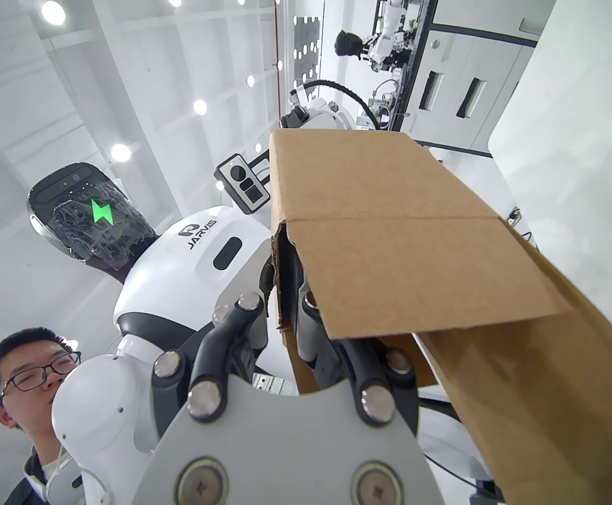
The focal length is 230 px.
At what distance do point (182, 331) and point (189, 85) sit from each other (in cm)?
456.7

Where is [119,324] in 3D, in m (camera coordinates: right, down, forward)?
(-0.276, 0.123, 0.353)

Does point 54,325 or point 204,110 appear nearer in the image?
point 54,325

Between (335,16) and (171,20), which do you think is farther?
(335,16)

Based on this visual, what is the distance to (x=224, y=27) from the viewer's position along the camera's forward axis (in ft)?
12.941

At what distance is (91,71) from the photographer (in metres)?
2.513

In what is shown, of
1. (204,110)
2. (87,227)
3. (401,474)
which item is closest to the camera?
(401,474)

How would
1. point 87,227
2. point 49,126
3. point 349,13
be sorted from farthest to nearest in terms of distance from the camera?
point 349,13 → point 49,126 → point 87,227

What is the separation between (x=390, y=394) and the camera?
0.193ft

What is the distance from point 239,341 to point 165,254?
335 millimetres

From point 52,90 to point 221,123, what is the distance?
2.678m

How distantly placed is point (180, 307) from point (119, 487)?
204 millimetres

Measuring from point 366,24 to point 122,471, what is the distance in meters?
6.633

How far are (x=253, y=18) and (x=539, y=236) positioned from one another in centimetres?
636.1

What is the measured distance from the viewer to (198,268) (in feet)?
1.100

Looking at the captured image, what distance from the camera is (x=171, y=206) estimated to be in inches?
148.88

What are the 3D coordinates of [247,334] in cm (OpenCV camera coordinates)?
(-1.8, 3.2, 8.4)

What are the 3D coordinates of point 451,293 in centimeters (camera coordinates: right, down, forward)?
(4.9, 1.5, 7.0)

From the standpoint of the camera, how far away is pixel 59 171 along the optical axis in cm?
39.1

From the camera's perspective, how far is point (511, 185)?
0.409 m

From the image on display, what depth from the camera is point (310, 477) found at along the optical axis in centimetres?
4.4

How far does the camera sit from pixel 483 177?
6.103 feet

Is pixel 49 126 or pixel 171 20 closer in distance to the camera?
pixel 49 126
